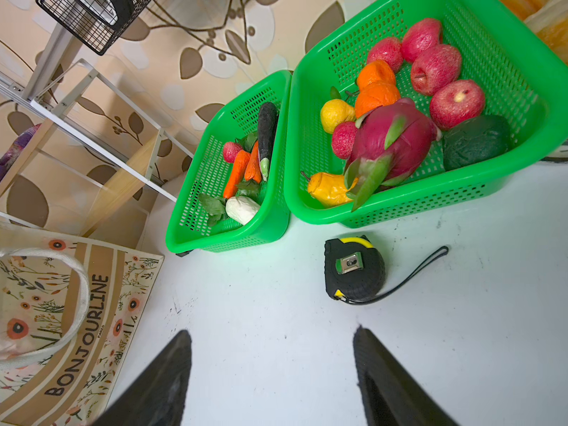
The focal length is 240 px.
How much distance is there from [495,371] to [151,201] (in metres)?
0.93

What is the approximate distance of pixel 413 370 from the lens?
238mm

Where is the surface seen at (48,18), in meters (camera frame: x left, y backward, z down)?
(0.517, -0.489, -0.400)

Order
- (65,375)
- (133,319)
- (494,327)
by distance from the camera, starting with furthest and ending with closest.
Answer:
(133,319) → (65,375) → (494,327)

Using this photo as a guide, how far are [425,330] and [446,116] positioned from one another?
22.9 centimetres

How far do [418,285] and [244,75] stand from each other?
545mm

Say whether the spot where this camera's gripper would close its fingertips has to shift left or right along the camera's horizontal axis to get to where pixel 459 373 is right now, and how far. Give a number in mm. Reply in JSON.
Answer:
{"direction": "right", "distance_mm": 159}

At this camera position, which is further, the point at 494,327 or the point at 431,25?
the point at 431,25

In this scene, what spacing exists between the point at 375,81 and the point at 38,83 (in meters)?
0.84

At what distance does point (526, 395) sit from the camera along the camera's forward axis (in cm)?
19.5

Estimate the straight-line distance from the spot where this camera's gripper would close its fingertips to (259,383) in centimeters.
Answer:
27.7

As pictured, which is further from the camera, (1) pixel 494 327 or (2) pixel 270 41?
(2) pixel 270 41

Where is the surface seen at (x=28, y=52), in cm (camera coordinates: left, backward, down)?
(63.6, -55.3, -37.2)

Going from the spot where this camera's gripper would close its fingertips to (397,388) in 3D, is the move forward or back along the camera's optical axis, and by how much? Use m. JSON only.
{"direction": "back", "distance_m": 0.033}

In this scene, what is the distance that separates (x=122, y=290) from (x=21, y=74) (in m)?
0.62

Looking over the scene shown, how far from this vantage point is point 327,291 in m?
0.30

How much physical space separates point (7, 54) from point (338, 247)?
909 millimetres

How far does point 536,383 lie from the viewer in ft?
0.64

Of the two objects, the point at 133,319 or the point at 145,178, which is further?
the point at 133,319

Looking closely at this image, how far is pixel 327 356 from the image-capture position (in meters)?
0.29

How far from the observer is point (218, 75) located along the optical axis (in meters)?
0.57

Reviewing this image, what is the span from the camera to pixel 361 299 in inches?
11.03

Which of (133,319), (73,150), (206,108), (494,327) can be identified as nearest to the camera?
(494,327)

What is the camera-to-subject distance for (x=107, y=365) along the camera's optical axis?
48.9 centimetres

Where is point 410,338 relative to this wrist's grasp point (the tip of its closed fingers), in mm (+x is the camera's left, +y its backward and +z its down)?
(-132, -155, 71)

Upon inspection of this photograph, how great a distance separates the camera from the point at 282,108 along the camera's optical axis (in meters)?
0.41

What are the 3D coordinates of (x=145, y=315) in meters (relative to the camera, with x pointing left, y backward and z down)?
(0.323, -0.543, 0.222)
